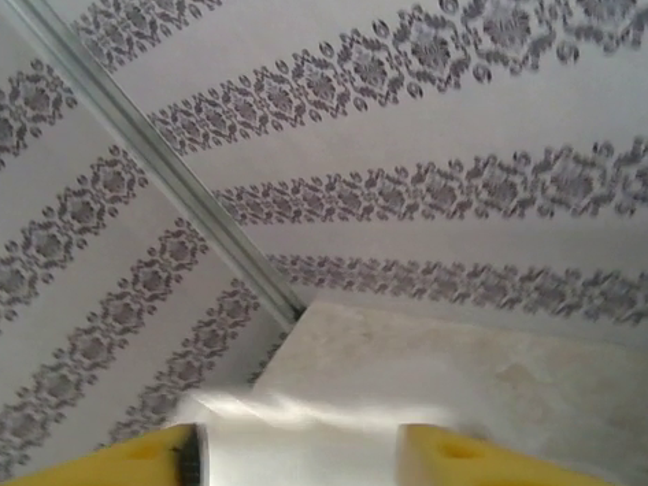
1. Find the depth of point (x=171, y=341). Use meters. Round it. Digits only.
0.77
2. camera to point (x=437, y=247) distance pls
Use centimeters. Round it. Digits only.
57
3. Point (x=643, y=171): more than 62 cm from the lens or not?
Nope.
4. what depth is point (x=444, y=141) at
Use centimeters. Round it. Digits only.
45
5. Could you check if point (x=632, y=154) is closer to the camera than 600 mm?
Yep.
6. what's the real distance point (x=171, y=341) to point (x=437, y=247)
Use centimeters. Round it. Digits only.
41
